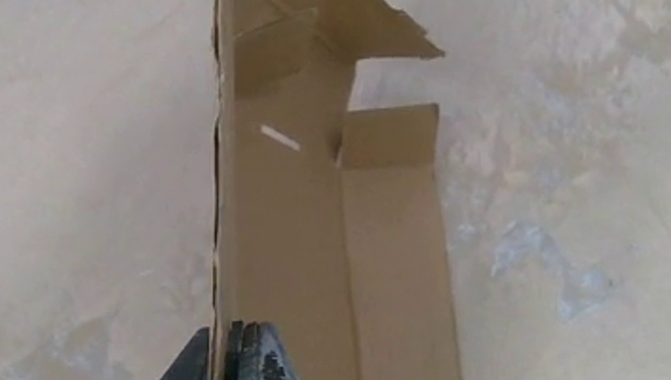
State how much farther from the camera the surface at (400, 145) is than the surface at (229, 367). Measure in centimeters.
around 28.9 cm

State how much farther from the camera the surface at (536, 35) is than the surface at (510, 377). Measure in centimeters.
around 7.0 cm

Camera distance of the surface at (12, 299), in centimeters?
around 40.6 cm

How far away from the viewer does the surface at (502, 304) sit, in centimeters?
around 38.8 cm

